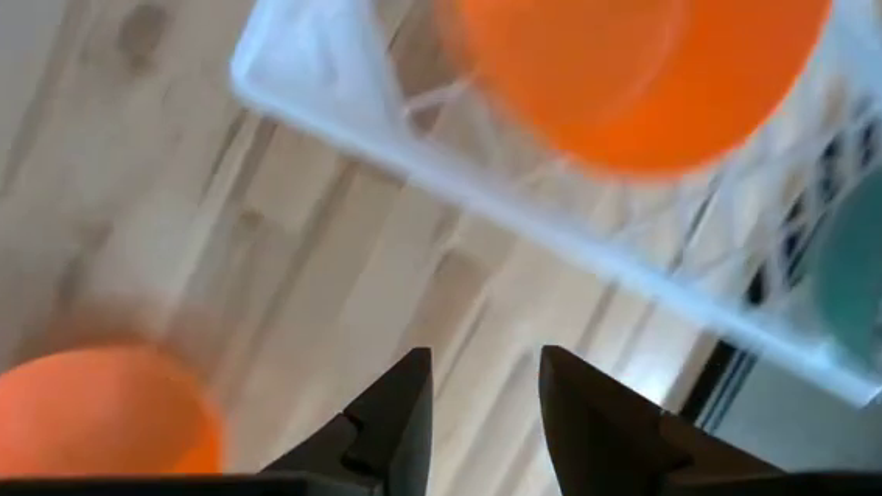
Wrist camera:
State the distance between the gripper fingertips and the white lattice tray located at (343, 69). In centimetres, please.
Straight-line range from the fingertips to the white lattice tray: 10 cm.
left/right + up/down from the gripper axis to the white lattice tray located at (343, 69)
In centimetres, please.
The alignment correction needed for the white lattice tray located at (343, 69) in gripper coordinates is 4 cm to the left and 6 cm up.
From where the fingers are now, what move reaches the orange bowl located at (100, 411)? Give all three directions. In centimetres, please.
Getting the fingertips onto the orange bowl located at (100, 411) requires moving 21 cm to the left, 11 cm down and 14 cm forward.
